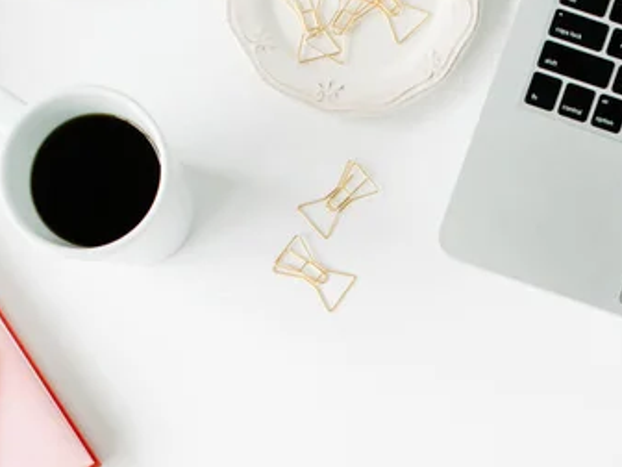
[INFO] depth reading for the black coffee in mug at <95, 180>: 89.8 cm
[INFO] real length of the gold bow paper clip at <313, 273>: 4.2 cm
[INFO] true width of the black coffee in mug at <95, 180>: 6.8 cm
